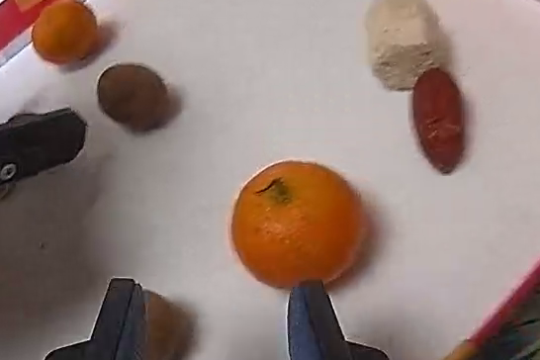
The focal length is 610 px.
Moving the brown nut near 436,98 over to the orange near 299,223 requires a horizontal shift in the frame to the left.
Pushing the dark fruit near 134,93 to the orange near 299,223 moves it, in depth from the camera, closer
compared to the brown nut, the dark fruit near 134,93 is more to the left in this shot.
